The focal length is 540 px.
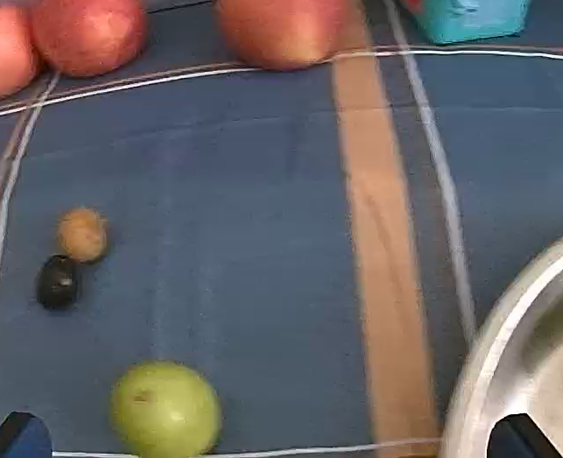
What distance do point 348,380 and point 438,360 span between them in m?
0.038

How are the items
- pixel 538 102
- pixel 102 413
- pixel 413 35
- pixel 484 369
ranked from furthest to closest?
1. pixel 413 35
2. pixel 538 102
3. pixel 102 413
4. pixel 484 369

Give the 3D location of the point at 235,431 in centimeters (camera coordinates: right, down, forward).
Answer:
(-1.8, 8.1, 20.6)

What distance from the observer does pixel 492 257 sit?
0.228 meters

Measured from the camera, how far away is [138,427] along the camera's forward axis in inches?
6.68

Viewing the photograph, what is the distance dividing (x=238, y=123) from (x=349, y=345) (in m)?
0.139

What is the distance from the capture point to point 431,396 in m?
0.203

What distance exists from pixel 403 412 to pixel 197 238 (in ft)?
0.408

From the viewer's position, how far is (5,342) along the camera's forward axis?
0.789 ft

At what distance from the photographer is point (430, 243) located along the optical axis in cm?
23.5

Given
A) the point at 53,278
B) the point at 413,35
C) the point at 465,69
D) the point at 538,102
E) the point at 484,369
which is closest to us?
the point at 484,369

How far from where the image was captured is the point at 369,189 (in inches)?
9.97

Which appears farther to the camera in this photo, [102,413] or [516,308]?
[102,413]

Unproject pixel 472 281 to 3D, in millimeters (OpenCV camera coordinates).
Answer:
(84, 22, 225)

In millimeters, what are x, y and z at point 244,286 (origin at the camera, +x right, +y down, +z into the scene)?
(-16, 26, 239)

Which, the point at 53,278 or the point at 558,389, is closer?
the point at 558,389

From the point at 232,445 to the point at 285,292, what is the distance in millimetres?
70

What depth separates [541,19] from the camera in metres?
0.324

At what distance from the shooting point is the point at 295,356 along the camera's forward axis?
0.718ft

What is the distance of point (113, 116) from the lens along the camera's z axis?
1.023 ft

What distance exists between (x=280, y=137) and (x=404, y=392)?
0.477 feet

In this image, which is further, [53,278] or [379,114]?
[379,114]

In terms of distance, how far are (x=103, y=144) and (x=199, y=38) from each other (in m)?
0.103
